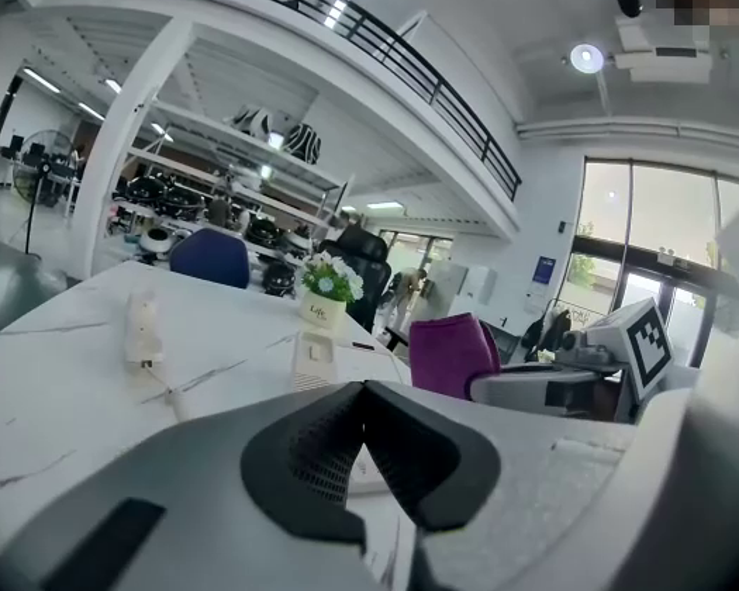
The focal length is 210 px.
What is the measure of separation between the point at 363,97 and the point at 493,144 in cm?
248.4

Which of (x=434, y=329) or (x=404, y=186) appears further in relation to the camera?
(x=404, y=186)

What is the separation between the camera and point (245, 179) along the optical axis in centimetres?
142.5

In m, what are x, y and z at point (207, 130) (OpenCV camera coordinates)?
(-1.410, -1.408, 1.234)

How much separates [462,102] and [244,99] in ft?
10.373

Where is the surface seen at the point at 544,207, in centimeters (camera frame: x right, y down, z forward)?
(312.5, -148.7, 298.1)

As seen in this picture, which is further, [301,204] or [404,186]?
[301,204]

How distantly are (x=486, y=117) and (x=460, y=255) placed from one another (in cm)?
261.7

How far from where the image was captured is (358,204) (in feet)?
16.209

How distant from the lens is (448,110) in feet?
7.028

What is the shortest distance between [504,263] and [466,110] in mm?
2604

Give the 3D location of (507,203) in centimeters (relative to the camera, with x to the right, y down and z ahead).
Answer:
(222.4, -142.8, 287.3)

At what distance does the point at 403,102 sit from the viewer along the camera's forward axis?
5.319 feet

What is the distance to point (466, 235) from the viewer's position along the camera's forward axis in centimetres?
410.6

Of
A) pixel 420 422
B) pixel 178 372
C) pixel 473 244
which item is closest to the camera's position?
pixel 420 422

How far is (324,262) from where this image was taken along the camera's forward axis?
0.557 m

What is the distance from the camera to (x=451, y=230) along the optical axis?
14.122 feet

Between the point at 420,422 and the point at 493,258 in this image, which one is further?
the point at 493,258

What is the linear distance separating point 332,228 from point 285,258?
52.3cm

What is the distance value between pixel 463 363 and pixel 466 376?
0.037 feet

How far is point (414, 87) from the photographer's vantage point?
1888 millimetres

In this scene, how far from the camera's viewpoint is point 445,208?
3873 millimetres

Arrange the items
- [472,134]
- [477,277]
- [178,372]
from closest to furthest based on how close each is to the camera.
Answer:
[178,372], [472,134], [477,277]
